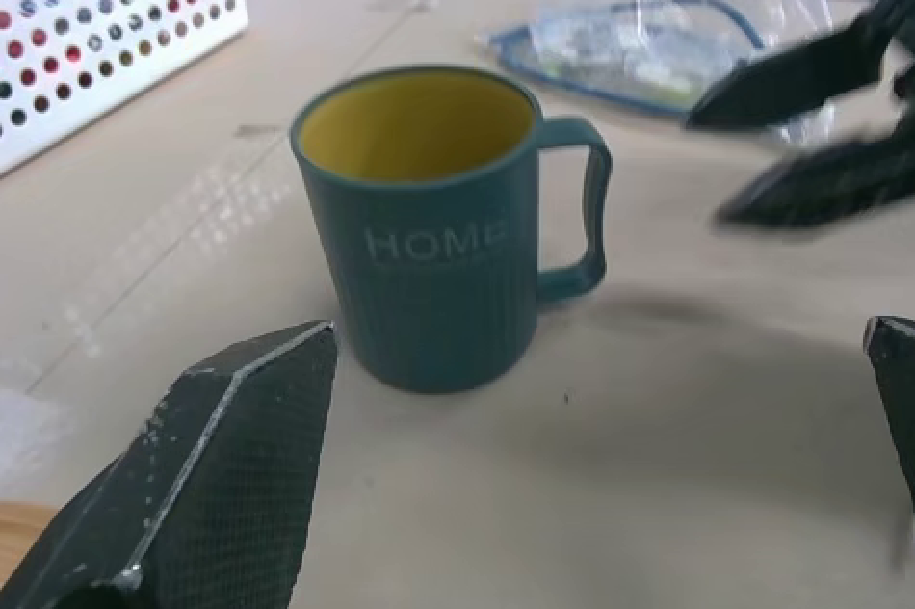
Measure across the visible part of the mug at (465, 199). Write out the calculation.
Actual size: about 10.9 cm
Opposite edges: (426, 65), (513, 365)
Apparent size = sqrt((513 - 426)^2 + (365 - 65)^2) = 312 px
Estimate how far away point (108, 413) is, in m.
0.27
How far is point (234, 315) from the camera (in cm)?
30.5
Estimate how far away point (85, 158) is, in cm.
40.4
